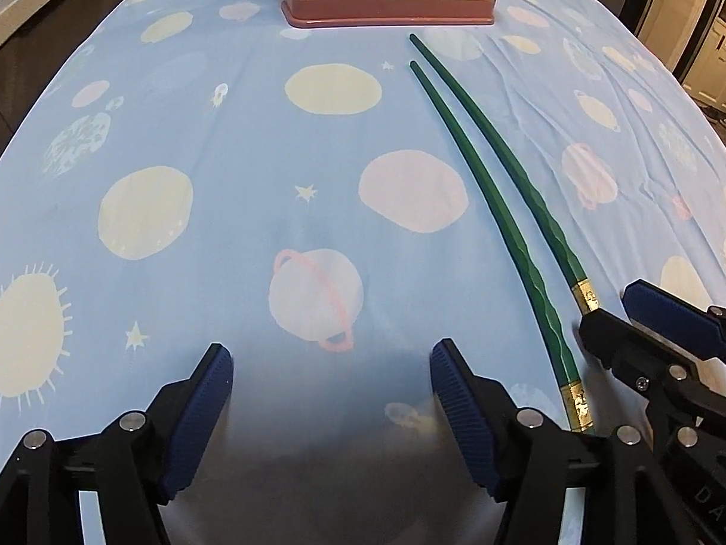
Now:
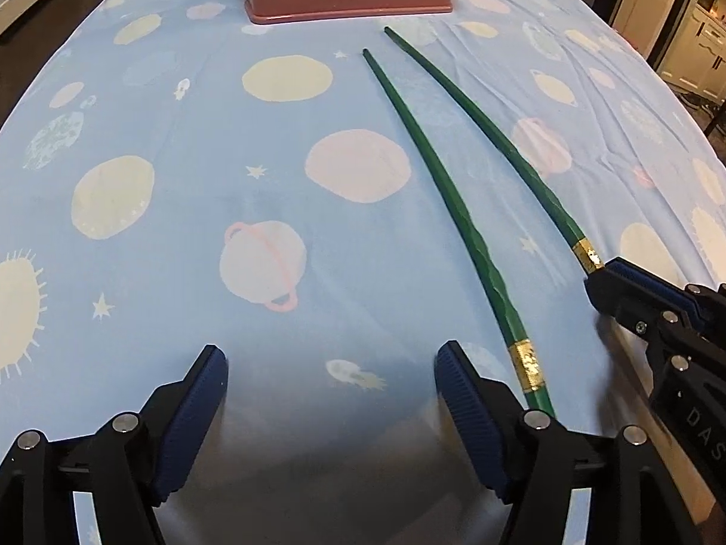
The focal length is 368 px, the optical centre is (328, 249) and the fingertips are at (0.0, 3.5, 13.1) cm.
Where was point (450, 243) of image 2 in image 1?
[508, 278]
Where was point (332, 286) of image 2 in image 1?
[389, 325]
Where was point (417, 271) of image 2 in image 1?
[476, 308]
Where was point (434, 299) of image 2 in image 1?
[492, 337]
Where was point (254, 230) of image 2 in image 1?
[305, 260]
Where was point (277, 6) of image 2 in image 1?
[318, 9]
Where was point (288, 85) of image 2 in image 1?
[334, 96]
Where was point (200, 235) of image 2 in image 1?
[245, 262]
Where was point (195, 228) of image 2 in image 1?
[240, 254]
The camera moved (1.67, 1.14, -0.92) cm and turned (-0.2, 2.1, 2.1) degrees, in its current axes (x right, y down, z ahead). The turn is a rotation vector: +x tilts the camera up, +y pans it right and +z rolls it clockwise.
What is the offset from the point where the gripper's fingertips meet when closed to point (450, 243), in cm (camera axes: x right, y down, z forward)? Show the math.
Same point in image 1: (508, 278)
Lens distortion: too large to triangulate
Depth by eye ≈ 14.8 cm
Right of the camera ≈ 5.1 cm
Down from the camera ≈ -0.2 cm
Offset = (right, down, depth) − fingertips = (5.1, -0.2, 14.8) − (0.0, 3.5, 13.1) = (5.1, -3.7, 1.7) cm
Would closing now pinch that exact spot? no
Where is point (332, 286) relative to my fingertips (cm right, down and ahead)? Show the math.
Same point in image 1: (389, 325)
Lens distortion: small
Corrected for the turn = (389, 325) rotated by (0.2, -2.1, -2.1) degrees = (378, 321)
Parallax in x = 378 − 332 = 46 px
Pixels from centre = 378 − 328 = 50 px
Depth = (focal length × move right − pixels from centre × move ahead) ÷ parallax = (368 × 1.67 − 50 × (-0.92)) ÷ 46 = (614.56 − (-46)) ÷ 46 = 660.56 ÷ 46 = 14.4 cm
Right of the camera = (x − centre x) × depth ÷ focal length = (332 − 328) × 14.4 ÷ 368 = 0.2 cm
Down from the camera = (y − centre y) × depth ÷ focal length = (286 − 249) × 14.4 ÷ 368 = 1.4 cm
Offset = (right, down, depth) − fingertips = (0.2, 1.4, 14.4) − (0.0, 3.5, 13.1) = (0.2, -2.1, 1.3) cm
Would closing now pinch that exact spot? no
